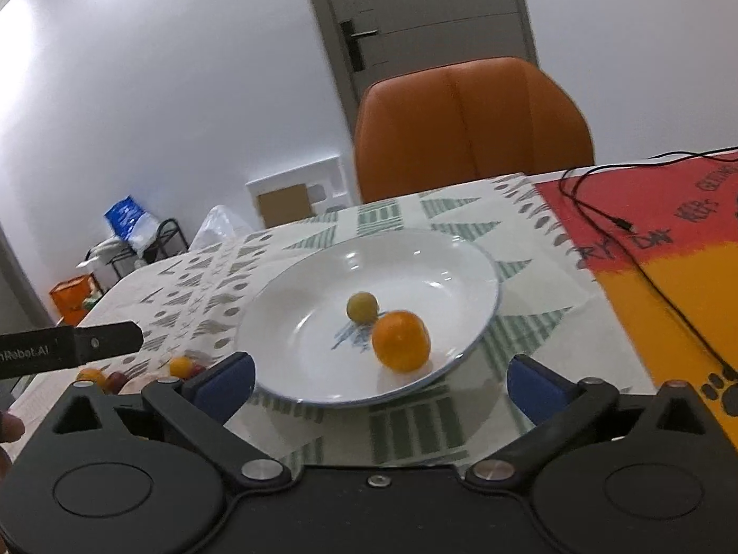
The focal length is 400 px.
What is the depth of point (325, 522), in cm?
4.6
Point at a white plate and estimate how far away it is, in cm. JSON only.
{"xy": [284, 331], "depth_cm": 32.7}
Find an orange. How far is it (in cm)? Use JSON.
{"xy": [401, 340], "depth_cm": 24.7}
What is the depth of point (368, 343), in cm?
30.1
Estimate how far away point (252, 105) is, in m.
1.619
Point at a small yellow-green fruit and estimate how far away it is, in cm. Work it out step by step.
Pixel: (362, 307)
Opposite edges: (362, 292), (362, 326)
Apparent size = 326 - 292 = 34 px
Physical size ~ 2.8 cm
Depth = focal length * physical size / apparent size = 400 * 2.8 / 34 = 32.9 cm
